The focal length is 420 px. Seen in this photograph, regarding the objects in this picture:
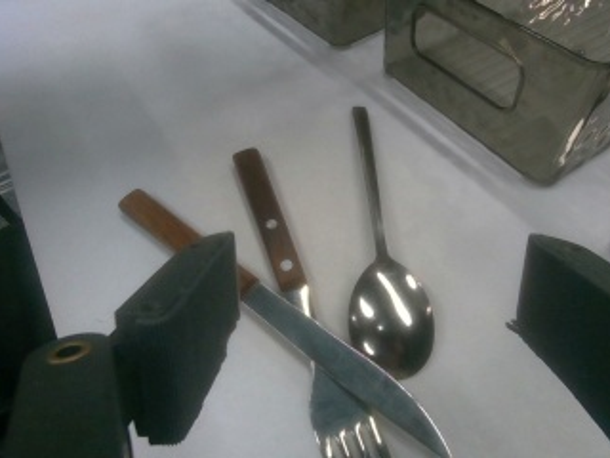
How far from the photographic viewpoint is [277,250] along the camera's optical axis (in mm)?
206

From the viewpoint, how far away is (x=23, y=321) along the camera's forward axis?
267 millimetres

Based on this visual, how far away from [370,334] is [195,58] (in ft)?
0.878

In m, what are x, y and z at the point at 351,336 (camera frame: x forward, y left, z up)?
(0.180, -0.021, -0.047)

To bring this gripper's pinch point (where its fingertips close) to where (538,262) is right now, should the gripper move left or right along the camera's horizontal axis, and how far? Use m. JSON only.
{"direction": "right", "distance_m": 0.031}

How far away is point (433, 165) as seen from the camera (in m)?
0.242

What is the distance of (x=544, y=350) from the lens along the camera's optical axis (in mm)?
84

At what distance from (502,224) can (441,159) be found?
0.056 meters

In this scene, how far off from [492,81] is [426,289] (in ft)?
0.424

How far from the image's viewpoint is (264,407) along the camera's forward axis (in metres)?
0.171

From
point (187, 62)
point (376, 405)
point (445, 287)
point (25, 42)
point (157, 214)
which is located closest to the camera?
point (376, 405)

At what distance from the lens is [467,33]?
0.211 metres

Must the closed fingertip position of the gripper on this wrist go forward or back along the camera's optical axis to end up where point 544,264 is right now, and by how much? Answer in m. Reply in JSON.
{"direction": "back", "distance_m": 0.029}

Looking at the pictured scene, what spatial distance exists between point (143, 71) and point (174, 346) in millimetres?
317

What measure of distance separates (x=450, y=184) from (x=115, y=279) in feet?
0.613

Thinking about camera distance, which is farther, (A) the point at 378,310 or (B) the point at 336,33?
(B) the point at 336,33

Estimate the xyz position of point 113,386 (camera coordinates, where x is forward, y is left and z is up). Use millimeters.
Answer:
(57, 25, -21)

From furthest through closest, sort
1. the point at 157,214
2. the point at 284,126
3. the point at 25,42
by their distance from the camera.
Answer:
the point at 25,42
the point at 284,126
the point at 157,214

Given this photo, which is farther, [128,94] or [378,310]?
[128,94]

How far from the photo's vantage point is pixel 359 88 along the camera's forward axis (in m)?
0.293

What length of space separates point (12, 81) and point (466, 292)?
0.367 meters

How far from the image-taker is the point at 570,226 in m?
0.205

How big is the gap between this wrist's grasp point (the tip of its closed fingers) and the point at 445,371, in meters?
0.090

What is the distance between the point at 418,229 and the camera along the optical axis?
0.215m

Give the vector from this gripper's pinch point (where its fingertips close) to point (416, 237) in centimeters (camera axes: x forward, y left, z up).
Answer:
(10.1, -4.0, 0.2)

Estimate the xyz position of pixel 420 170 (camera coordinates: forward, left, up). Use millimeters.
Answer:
(240, -68, 34)

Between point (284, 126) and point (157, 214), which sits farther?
point (284, 126)
